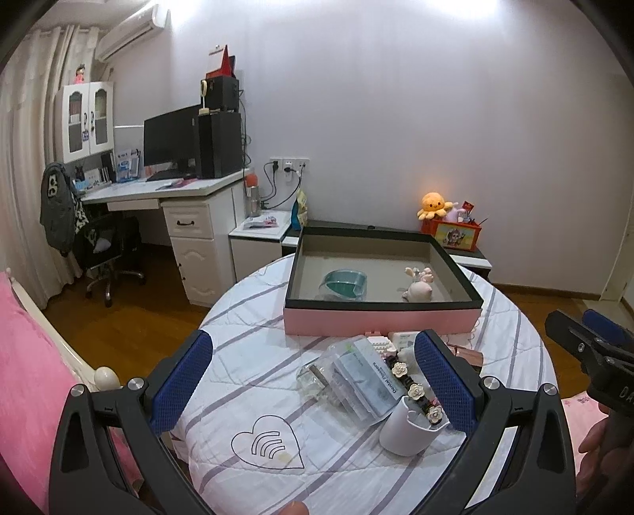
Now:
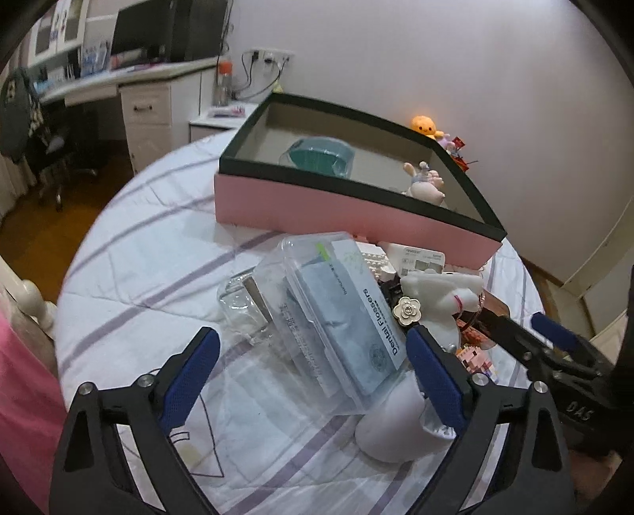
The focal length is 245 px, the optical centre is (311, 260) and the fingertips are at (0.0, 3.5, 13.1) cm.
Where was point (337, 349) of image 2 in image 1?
[363, 394]
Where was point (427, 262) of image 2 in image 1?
[413, 342]
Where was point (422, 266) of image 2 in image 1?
[411, 343]
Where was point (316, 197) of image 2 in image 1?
[345, 315]
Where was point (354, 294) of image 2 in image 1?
[367, 366]
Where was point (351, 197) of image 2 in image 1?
[367, 311]
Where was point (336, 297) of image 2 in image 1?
[359, 369]
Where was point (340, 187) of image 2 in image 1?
[359, 307]
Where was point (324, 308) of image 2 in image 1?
[353, 374]
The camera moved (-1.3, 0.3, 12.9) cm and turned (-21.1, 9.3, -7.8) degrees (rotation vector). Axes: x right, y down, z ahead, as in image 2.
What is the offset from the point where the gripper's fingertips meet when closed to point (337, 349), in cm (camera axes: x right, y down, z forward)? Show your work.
Match in image 1: (363, 394)
Lens distortion: too large to triangulate
Depth by eye ~ 11.1 cm
Right of the camera ~ 1.3 cm
Down from the camera ~ 4.2 cm
From the fingertips = (right, down, depth) - fingertips = (1.3, 4.2, 11.1) - (0.0, 3.5, 13.1) = (1.3, 0.7, -2.0) cm
Would the fingertips close on that exact spot? yes
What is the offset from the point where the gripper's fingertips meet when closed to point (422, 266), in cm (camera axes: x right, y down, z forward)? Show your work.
Match in image 1: (411, 343)
Lens distortion: too large to triangulate
Depth by eye ~ 15.7 cm
Right of the camera ~ 7.8 cm
Down from the camera ~ 0.4 cm
From the fingertips = (right, down, depth) - fingertips = (7.8, 0.4, 15.7) - (0.0, 3.5, 13.1) = (7.8, -3.1, 2.6) cm
Would the fingertips close on that exact spot? no
